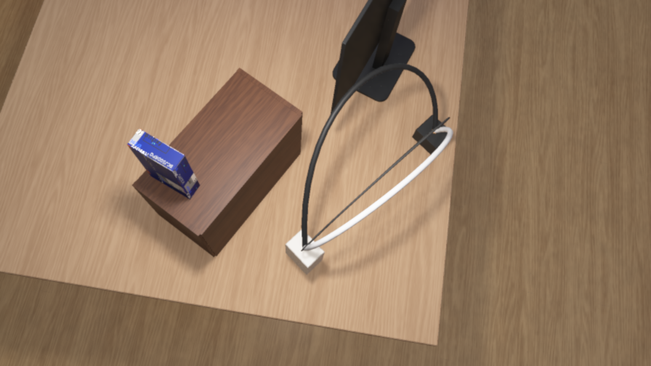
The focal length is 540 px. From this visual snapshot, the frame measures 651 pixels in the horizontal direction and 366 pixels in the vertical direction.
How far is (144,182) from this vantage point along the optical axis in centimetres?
112.7

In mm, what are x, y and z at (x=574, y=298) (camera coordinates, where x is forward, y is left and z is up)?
(2155, -985, -459)

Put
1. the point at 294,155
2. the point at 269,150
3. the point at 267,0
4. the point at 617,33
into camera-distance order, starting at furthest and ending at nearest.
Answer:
the point at 617,33 → the point at 267,0 → the point at 294,155 → the point at 269,150

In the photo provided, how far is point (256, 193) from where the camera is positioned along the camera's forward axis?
1.28 metres

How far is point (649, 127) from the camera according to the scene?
95.06 inches

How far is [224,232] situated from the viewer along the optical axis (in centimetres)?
124.8

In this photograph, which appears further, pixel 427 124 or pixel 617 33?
pixel 617 33

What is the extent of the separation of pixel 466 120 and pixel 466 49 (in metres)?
0.36

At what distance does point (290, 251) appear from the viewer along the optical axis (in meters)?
1.25

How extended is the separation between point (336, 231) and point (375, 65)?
569 mm

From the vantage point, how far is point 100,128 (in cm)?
141.0

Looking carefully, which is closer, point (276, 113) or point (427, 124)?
point (276, 113)

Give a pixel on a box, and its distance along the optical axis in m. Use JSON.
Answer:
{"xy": [164, 163], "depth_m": 0.957}

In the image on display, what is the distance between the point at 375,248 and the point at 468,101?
127.3 cm

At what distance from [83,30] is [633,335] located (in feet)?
7.26

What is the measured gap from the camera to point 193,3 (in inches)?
60.82

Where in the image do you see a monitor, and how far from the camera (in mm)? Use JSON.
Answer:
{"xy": [362, 46], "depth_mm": 1179}

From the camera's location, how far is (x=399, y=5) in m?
1.25

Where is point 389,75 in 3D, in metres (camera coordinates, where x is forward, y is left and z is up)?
(1.500, -0.177, 0.297)
